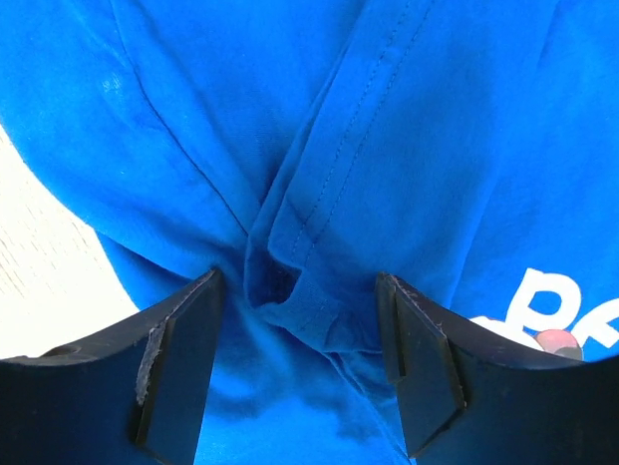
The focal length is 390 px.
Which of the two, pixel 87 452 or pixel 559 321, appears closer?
pixel 87 452

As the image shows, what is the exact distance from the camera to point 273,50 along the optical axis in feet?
0.426

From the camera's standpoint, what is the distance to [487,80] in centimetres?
12.6

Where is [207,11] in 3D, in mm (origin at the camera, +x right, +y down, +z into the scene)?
(-32, -70, 124)

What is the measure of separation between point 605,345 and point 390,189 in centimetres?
11.2

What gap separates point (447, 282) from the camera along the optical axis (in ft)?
0.474

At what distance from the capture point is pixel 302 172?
0.134 m

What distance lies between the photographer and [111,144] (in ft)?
0.402

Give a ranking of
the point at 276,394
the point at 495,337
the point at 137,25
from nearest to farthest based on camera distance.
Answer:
1. the point at 495,337
2. the point at 137,25
3. the point at 276,394

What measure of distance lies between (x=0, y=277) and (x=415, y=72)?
18.3 centimetres

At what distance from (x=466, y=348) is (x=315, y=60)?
4.04 inches

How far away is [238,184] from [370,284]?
6.1cm

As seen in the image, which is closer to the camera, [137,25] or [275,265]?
[137,25]

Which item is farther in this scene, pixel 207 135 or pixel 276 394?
pixel 276 394

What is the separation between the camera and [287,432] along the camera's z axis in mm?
160

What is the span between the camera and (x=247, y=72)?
130mm

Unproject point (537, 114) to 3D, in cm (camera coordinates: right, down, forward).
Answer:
(8.0, -4.2, 13.7)

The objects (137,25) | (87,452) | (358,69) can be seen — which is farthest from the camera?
(358,69)

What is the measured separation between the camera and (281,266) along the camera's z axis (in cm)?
13.9

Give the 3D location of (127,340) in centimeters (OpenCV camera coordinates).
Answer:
(-3.7, 2.2, 7.9)

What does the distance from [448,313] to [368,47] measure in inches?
3.49

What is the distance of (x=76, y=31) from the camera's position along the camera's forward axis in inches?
4.28

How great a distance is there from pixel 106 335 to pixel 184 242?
0.057m
